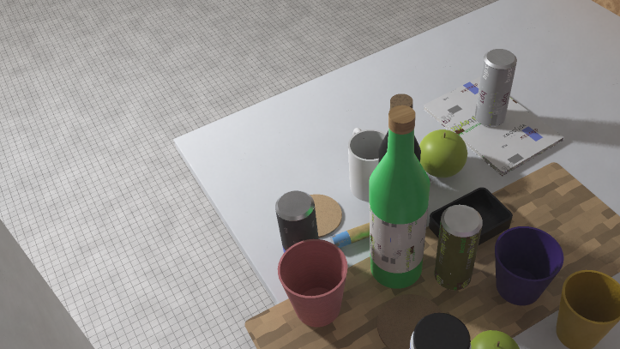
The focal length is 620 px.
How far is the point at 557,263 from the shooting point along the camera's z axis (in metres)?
0.802

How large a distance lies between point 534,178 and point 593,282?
0.257m

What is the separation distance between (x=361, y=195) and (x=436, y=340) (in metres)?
0.353

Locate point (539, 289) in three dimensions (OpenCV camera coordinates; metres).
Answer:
(0.302, 0.151, 0.799)

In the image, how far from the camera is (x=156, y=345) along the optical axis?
153.4 centimetres

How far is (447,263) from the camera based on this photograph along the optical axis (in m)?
0.825

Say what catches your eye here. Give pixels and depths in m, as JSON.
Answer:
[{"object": "bottle", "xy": [398, 206], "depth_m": 0.743}, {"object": "can", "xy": [495, 87], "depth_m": 1.003}]

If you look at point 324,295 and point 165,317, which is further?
point 165,317

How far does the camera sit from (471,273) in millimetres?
851

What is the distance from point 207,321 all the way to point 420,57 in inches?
33.14

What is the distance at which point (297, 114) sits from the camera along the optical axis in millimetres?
1148

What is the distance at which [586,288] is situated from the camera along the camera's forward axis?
0.785m

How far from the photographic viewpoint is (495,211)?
953 mm

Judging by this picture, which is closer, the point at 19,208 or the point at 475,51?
the point at 475,51

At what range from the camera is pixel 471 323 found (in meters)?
0.832

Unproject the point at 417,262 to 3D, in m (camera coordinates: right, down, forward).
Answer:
(0.148, 0.122, 0.848)

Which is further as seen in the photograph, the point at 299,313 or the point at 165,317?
the point at 165,317

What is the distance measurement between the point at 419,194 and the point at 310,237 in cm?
18.2
